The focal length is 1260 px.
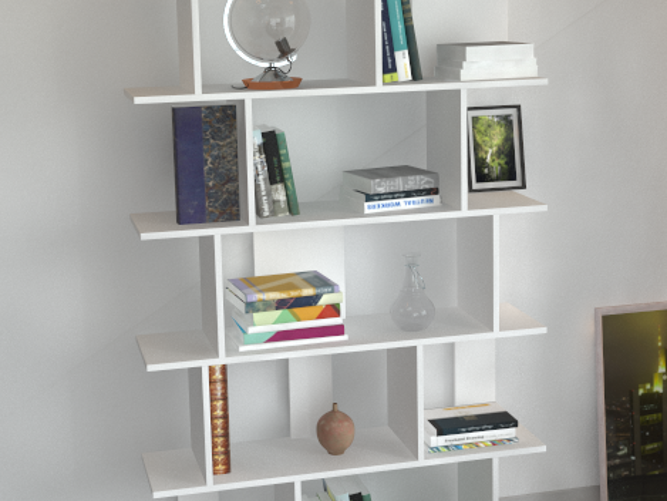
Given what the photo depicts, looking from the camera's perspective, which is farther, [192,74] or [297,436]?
[297,436]

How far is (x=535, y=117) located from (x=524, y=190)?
8.9 inches

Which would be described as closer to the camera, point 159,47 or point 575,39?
point 159,47

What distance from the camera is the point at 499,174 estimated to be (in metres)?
3.80

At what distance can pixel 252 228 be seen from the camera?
3.37 meters

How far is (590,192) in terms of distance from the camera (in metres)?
3.94

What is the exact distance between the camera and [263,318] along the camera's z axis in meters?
3.46

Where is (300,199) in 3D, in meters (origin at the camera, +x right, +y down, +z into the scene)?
(-0.10, -0.15, 3.71)

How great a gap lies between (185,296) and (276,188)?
47 centimetres

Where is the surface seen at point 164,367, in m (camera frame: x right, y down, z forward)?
(-0.45, 0.31, 3.38)

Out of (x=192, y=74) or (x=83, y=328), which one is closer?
(x=192, y=74)

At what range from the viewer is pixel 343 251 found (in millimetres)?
3736

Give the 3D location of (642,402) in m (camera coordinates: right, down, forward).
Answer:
(0.99, 0.49, 4.09)

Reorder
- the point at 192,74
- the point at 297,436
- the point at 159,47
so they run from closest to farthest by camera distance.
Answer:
the point at 192,74, the point at 159,47, the point at 297,436

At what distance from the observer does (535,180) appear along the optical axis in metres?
3.88

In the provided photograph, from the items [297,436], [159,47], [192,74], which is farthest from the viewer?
[297,436]

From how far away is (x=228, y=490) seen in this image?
383cm

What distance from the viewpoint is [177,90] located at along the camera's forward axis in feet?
11.1

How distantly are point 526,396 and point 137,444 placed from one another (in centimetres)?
123

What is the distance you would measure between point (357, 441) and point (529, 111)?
3.69 ft

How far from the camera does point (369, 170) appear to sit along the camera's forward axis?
365cm

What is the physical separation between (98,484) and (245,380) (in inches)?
20.6

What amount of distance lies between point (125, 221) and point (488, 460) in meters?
1.26
